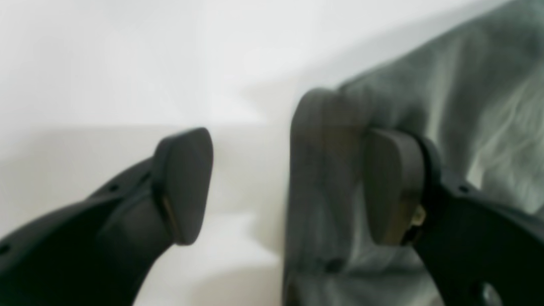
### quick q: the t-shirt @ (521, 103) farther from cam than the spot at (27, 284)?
yes

